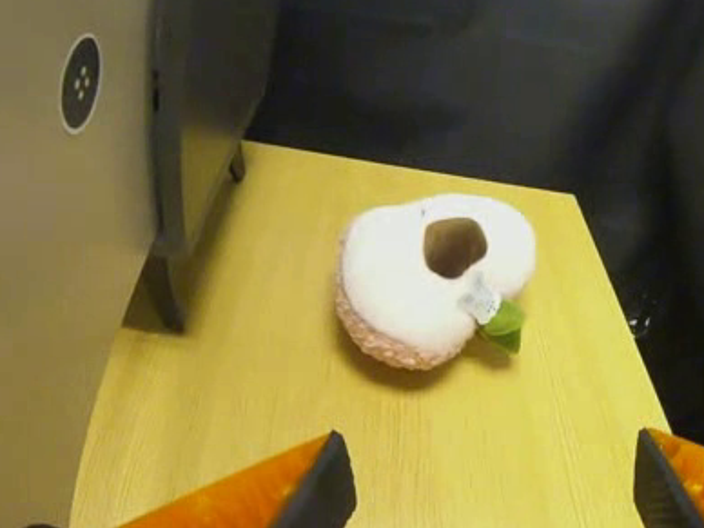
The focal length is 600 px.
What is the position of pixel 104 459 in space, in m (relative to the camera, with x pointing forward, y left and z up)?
(0.368, 0.185, -0.162)

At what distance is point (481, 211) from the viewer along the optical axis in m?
0.50

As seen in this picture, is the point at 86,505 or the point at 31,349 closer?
the point at 31,349

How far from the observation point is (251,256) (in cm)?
54.2

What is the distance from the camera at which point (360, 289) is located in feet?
1.40

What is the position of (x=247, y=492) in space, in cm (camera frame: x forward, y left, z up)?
(12.5, 2.7, -6.0)

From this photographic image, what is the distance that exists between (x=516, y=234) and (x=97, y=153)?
36.5cm

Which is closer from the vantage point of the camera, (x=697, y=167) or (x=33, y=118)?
(x=33, y=118)

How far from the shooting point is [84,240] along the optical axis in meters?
0.25

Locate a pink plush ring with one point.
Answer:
(432, 280)

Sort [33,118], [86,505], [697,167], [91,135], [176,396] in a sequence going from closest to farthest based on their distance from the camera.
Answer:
[33,118]
[91,135]
[86,505]
[176,396]
[697,167]

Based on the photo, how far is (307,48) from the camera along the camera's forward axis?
0.73 metres

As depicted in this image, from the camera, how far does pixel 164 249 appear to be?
1.246ft

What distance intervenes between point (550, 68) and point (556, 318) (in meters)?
0.45

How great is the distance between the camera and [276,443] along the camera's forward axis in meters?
0.40

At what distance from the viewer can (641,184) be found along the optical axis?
2.720 ft

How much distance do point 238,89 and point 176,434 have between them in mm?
304

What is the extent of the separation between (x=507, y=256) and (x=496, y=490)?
0.22 metres
